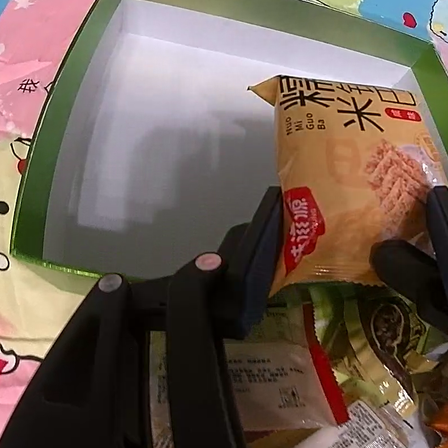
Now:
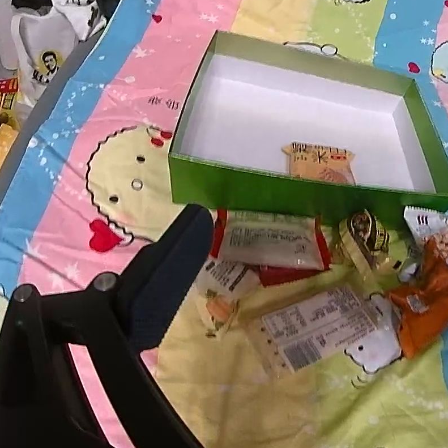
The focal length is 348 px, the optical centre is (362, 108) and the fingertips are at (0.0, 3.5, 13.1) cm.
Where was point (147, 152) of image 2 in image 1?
[11, 191]
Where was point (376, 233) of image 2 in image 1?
[410, 333]
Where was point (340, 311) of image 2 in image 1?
[357, 443]
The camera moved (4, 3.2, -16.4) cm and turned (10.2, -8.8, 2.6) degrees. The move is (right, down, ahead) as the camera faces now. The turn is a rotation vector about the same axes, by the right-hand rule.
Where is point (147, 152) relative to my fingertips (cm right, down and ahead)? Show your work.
Same point in image 1: (11, 191)
Lens distortion: too large to triangulate
Depth ≈ 29.3 cm
Right of the camera ≈ -21.1 cm
Down from the camera ≈ 4.3 cm
From the fingertips = (right, down, depth) - fingertips = (-21.1, 4.3, 29.3) - (0.0, 3.5, 13.1) = (-21.1, 0.8, 16.2) cm
Between the fingers? no
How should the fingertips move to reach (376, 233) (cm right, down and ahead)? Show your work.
Same point in image 1: (410, 333)
Lens distortion: too large to triangulate
Depth ≈ 28.8 cm
Right of the camera ≈ 1.3 cm
Down from the camera ≈ 10.8 cm
From the fingertips = (right, down, depth) - fingertips = (1.3, 10.8, 28.8) - (0.0, 3.5, 13.1) = (1.3, 7.3, 15.7) cm
Between the fingers? no
